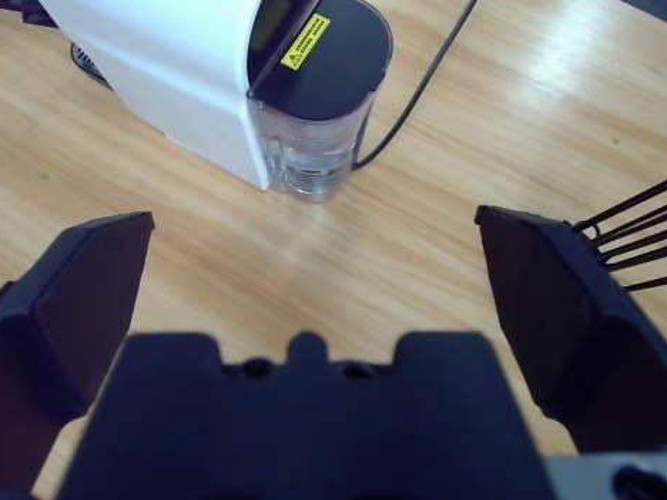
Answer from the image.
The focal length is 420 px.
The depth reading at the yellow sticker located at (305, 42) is 28 centimeters.
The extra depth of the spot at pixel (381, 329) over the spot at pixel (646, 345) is 33 centimeters.
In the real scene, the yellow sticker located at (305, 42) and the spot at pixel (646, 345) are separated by 27 centimeters, point to point.
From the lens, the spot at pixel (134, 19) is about 26 centimeters away.
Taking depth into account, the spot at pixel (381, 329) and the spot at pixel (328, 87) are 23 centimeters apart.
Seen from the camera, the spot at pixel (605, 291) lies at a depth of 8 centimeters.
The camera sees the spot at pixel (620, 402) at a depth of 7 centimeters.
